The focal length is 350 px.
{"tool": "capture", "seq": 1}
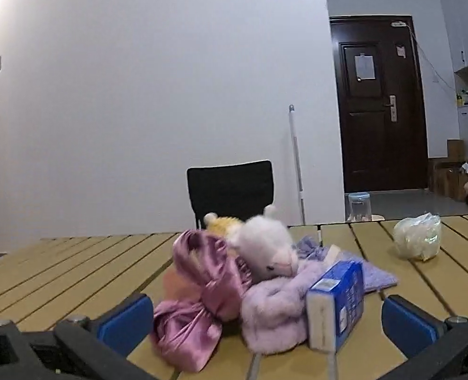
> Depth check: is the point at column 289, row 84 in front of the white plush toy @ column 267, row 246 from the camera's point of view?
no
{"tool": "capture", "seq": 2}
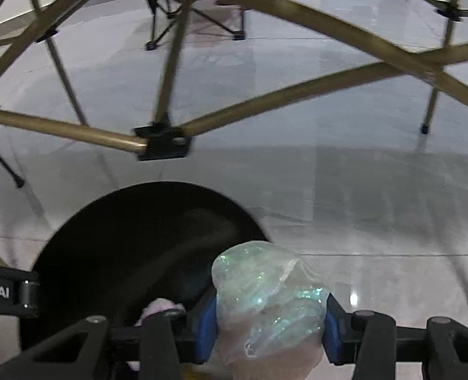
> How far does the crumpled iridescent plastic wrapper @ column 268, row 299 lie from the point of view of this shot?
0.4 feet
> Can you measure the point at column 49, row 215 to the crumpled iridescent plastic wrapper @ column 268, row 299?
2.3 feet
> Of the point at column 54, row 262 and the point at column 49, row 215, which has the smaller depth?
the point at column 54, row 262
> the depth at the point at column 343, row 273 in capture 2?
1.7 feet
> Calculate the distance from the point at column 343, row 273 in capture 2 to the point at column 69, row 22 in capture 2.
6.2 feet
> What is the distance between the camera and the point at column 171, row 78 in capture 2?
1.0 feet
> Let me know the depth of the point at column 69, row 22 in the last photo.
5.4 feet
